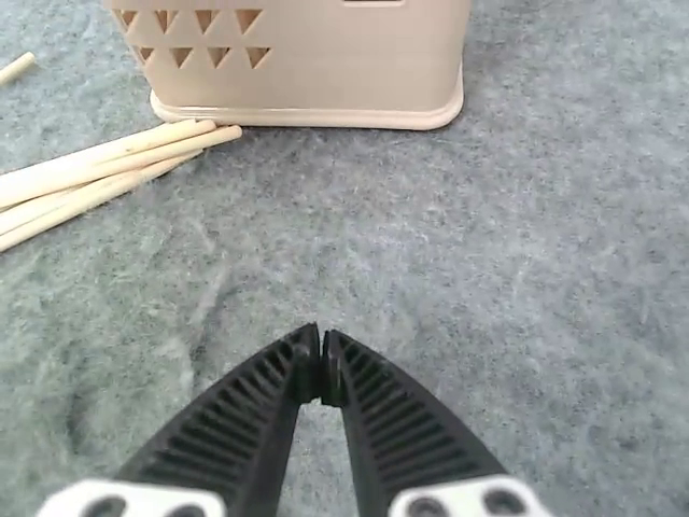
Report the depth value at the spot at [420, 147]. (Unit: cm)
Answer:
21.2 centimetres
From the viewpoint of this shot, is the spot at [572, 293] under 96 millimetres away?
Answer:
Nope
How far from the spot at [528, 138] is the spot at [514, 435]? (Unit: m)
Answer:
0.123 metres
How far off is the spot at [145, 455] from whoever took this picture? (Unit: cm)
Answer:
8.5 centimetres
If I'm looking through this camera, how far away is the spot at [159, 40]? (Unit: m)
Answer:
0.195 metres
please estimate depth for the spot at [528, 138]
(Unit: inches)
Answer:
8.2 inches
